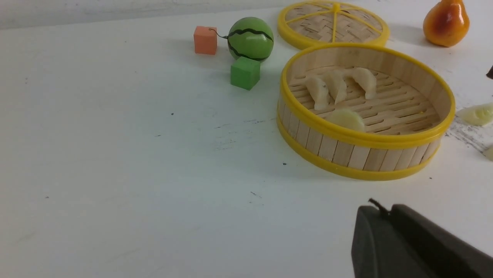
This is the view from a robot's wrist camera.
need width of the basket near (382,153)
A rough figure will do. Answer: 20 centimetres, roughly.
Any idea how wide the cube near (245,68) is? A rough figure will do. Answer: I'd say 5 centimetres.
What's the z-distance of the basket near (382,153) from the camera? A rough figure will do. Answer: Somewhere near 38 centimetres.
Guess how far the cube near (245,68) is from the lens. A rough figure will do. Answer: It's about 53 centimetres away.
